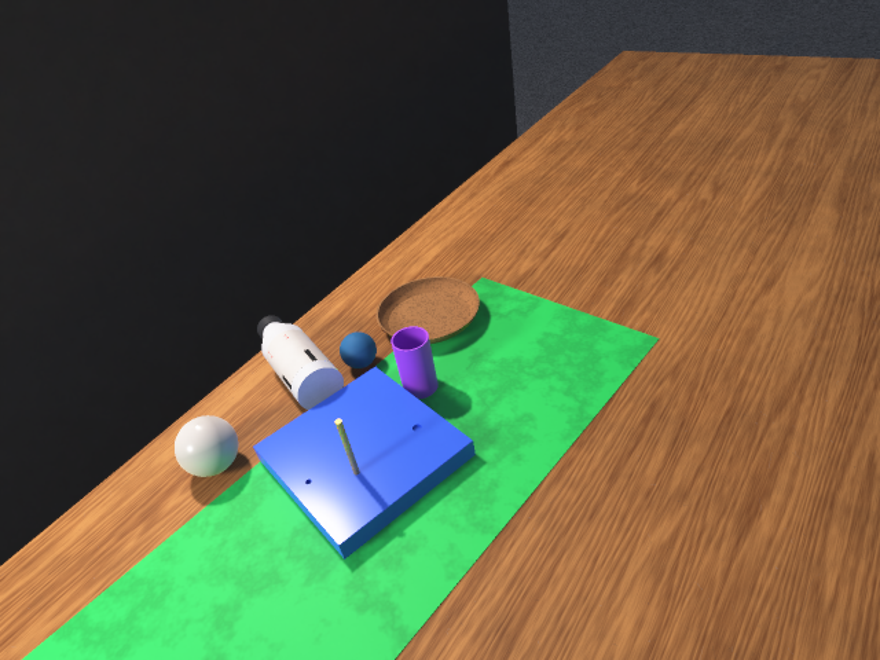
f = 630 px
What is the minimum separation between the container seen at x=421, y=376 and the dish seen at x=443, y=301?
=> 3.4 cm
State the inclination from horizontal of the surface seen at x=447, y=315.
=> 0 degrees
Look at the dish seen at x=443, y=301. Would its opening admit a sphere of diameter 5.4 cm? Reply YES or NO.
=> YES
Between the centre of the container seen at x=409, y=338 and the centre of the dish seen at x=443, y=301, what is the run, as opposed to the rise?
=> 11.2 cm
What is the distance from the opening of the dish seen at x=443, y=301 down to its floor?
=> 1.4 cm
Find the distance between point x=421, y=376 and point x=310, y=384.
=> 11.1 cm
